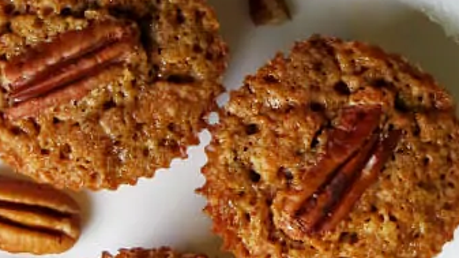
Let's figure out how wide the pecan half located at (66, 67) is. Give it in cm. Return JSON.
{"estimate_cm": 1.6}
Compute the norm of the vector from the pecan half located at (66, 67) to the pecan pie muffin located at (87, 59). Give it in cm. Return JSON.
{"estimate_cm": 0.6}
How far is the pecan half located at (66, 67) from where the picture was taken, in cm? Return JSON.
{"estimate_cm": 36.0}
